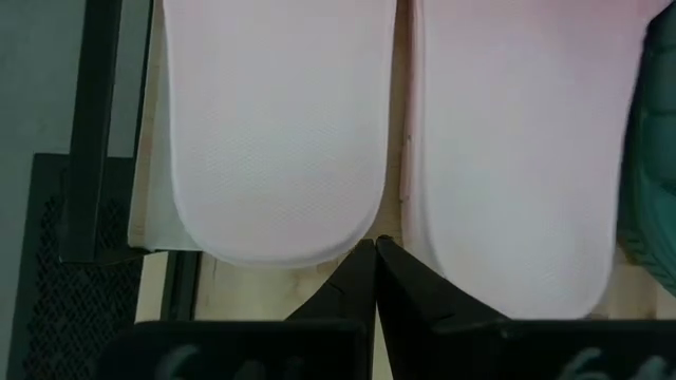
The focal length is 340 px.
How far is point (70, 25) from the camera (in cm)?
108.1
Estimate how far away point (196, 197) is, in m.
0.113
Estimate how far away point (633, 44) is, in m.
0.127
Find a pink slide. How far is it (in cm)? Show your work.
Position in the image: (526, 62)
Endpoints: (407, 147), (619, 160)
Apparent size = sqrt((619 - 407)^2 + (160 - 147)^2) = 212 px
True size ≈ 8.0 cm
Depth = focal length * true size / apparent size = 340 * 8.0 / 212 = 12.8 cm
